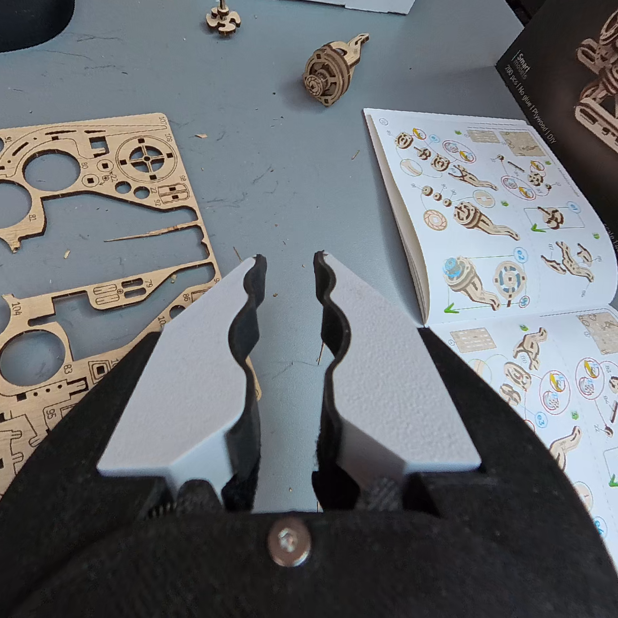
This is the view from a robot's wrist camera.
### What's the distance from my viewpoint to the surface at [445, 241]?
approximately 20.6cm

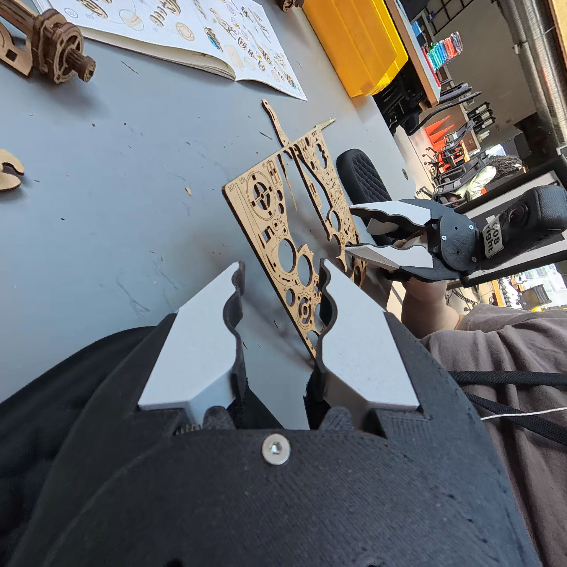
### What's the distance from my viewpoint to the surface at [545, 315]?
approximately 33.2cm

